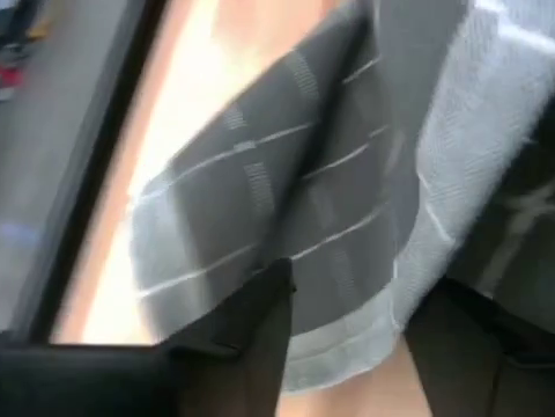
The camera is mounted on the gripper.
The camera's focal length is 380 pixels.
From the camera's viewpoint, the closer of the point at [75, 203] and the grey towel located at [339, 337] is the grey towel located at [339, 337].
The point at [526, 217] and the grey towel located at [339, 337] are 0.063 m apart.
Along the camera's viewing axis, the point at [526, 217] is 0.096 m out.
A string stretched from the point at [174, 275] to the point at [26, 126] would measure 2.561 m.
